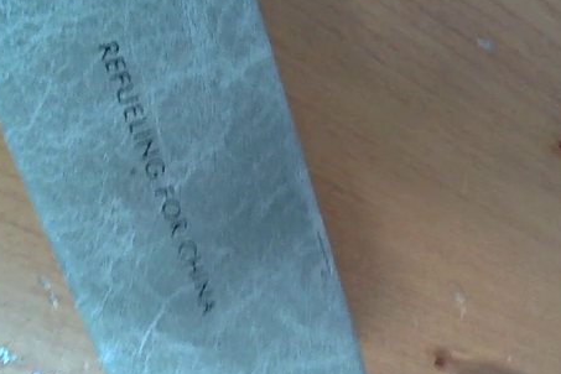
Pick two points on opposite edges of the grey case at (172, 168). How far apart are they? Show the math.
Physical size ≈ 6.3 cm
Endpoints: (40, 223), (292, 120)
Apparent size = √((292 − 40)² + (223 − 120)²) = 272 px
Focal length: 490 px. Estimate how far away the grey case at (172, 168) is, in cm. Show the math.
Depth = focal length × physical size ÷ apparent size = 490 × 6.3 ÷ 272 = 11.3 cm
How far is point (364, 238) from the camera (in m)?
0.160
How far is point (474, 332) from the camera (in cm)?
17.2
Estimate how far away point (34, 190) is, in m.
0.111
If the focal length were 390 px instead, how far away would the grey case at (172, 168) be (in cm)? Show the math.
Depth = focal length × physical size ÷ apparent size = 390 × 6.3 ÷ 272 = 9.0 cm
